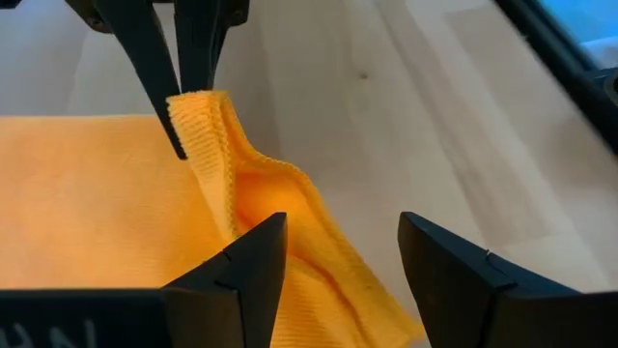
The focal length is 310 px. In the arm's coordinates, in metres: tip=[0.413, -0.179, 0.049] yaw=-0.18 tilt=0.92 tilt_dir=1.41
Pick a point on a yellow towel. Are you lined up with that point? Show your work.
Yellow towel: pixel (119, 213)
Spot straight below the gripper: (337, 255)
Offset right in the image ≈ -0.117 m
Offset up in the image ≈ 0.033 m
Image right, in the arm's axes = (cos(yaw), sin(yaw)) = (cos(-0.18), sin(-0.18)) = (0.984, -0.179)
Image up, in the arm's axes = (-sin(yaw), cos(yaw)) = (0.179, 0.984)
Move = offset right * image right + offset up * image up = -0.117 * (0.984, -0.179) + 0.033 * (0.179, 0.984) = (-0.109, 0.053) m
Target = tip + move = (0.413, -0.179) + (-0.109, 0.053) = (0.304, -0.126) m
Distance to move = sqrt((-0.109)^2 + 0.053^2) = 0.121 m
Lined up (within 0.02 m)? 0.121 >= 0.02, so no
